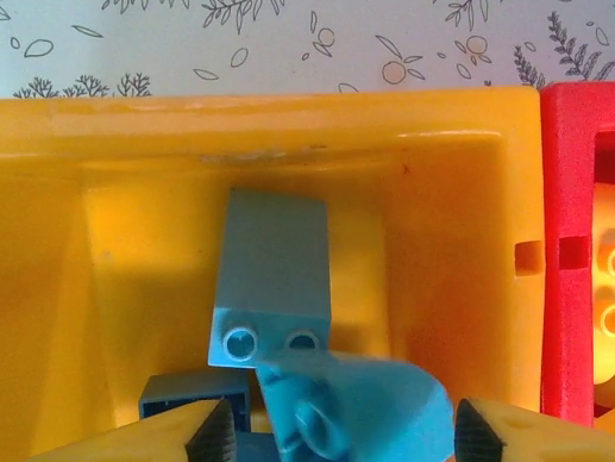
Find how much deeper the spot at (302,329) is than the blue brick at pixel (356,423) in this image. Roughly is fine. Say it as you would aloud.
three centimetres
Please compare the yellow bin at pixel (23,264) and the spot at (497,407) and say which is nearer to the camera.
the spot at (497,407)
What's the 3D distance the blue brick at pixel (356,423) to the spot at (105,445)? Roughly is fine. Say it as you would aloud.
five centimetres
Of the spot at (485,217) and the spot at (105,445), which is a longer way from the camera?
the spot at (485,217)
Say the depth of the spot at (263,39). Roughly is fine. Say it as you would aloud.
sixteen centimetres
